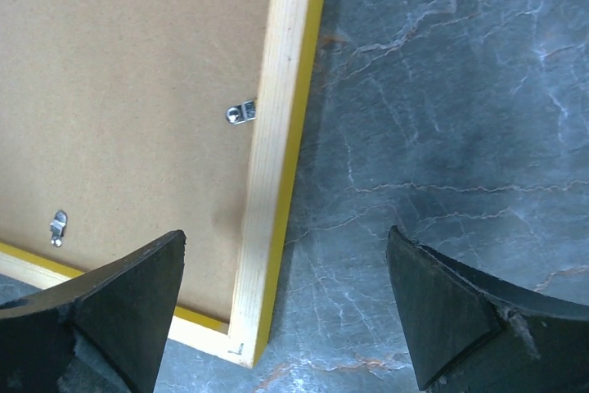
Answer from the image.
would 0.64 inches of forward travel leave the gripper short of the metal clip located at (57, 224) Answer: yes
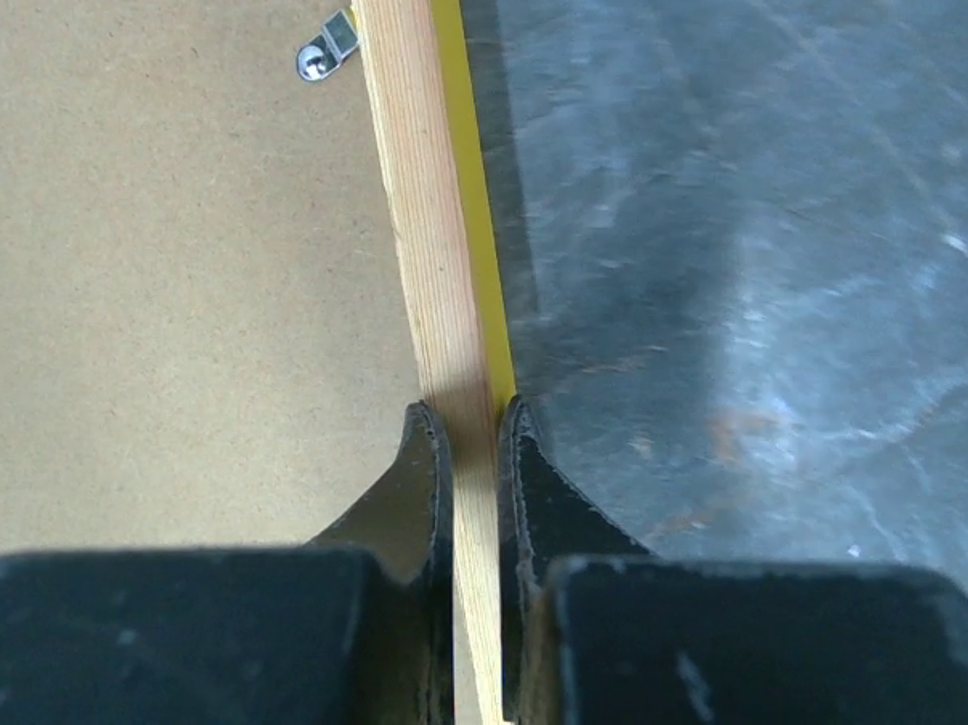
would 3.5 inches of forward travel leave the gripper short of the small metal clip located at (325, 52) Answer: no
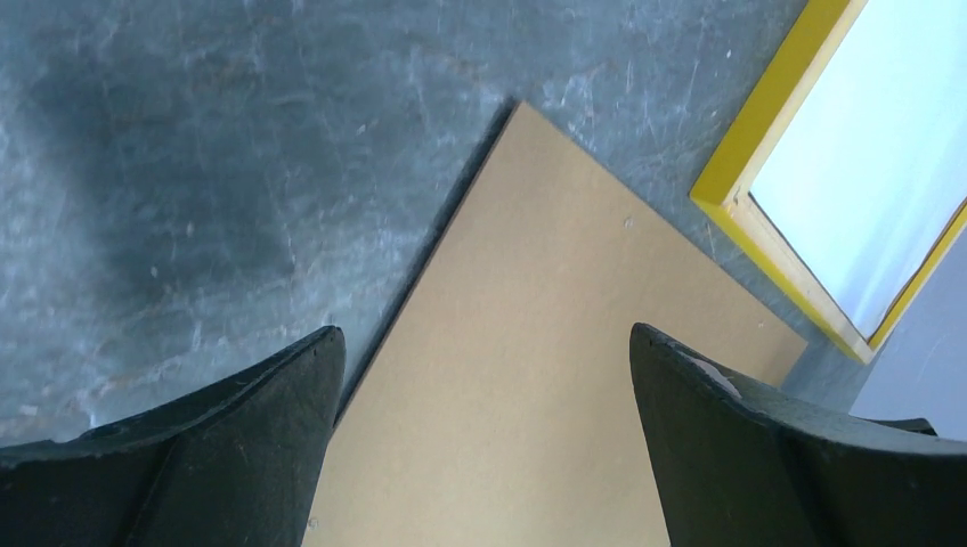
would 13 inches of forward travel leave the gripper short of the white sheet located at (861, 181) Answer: no
